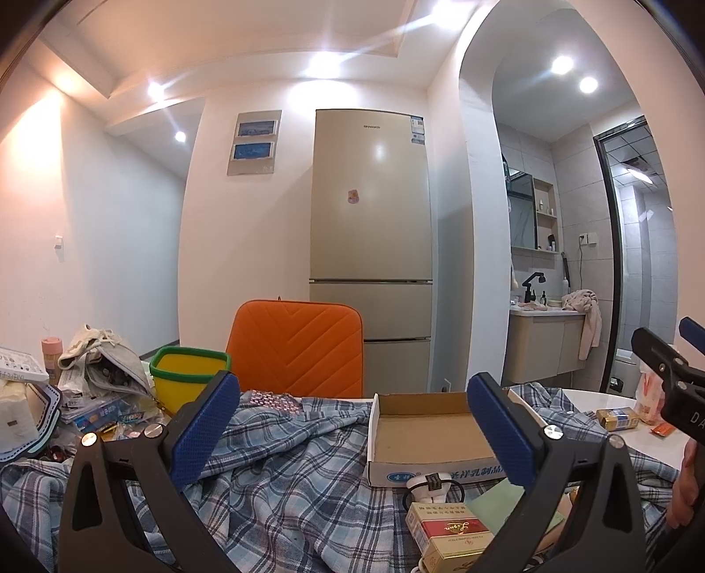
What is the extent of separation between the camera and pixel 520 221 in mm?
1660

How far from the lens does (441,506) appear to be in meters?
0.18

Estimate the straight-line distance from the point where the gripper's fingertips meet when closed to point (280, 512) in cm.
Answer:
19.0

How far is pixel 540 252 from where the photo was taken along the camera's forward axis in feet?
5.53

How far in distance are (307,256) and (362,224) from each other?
0.58m

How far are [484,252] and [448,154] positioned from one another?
0.68 m

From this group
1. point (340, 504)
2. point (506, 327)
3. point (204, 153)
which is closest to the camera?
point (340, 504)

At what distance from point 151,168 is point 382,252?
3046 millimetres

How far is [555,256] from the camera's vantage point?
1.71 metres

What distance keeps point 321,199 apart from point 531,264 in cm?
160.6

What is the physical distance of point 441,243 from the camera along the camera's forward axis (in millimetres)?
1595

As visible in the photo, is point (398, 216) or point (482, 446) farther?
point (398, 216)

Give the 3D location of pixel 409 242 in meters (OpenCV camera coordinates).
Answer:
(0.242, -0.216, 1.105)

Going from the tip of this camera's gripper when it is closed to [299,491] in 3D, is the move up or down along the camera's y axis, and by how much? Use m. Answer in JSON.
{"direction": "down", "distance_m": 0.164}

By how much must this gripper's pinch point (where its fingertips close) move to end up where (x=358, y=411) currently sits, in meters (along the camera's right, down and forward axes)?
(0.012, 0.162, 0.297)

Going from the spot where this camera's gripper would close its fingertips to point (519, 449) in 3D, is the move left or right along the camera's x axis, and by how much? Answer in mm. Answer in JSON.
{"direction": "right", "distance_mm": 51}

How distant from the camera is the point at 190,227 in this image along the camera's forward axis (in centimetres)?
150.0

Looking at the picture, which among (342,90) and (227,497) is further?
(342,90)

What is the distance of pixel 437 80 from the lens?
4.531 feet

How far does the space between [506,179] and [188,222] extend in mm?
1987

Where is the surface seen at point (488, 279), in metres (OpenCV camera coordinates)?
(0.683, -0.072, 1.223)

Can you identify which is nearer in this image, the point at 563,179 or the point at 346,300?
the point at 346,300

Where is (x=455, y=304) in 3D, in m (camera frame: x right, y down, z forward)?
(0.574, 0.056, 1.418)

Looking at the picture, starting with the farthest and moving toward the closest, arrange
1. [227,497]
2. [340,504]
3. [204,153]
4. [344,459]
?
1. [204,153]
2. [344,459]
3. [340,504]
4. [227,497]

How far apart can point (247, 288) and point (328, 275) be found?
2.330 feet

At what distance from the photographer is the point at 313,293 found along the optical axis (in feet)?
3.55

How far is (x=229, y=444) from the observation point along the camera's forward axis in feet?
0.84
